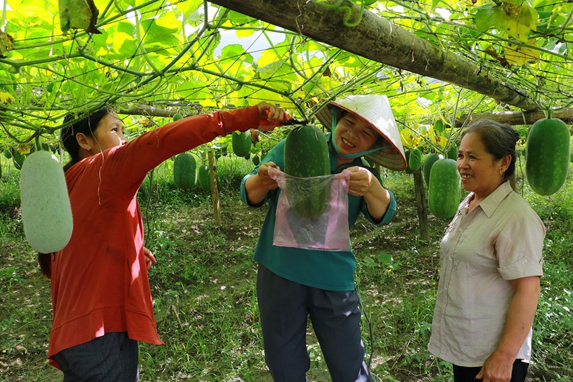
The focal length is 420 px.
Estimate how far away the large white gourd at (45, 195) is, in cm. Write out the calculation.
Edge pixels: (37, 151), (53, 252)
True span ~ 22.6 cm
Span in pixels = sqrt((53 - 37)**2 + (252 - 151)**2) = 102 px
Depth = focal length * true span / span in pixels = 420 * 22.6 / 102 = 93.1 cm
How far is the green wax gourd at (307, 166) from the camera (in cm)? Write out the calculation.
Edge pixels: (308, 124), (308, 218)
True span ~ 32.2 cm
Span in pixels = 218 - 124 = 94 px
Depth = focal length * true span / span in pixels = 420 * 32.2 / 94 = 143.9 cm
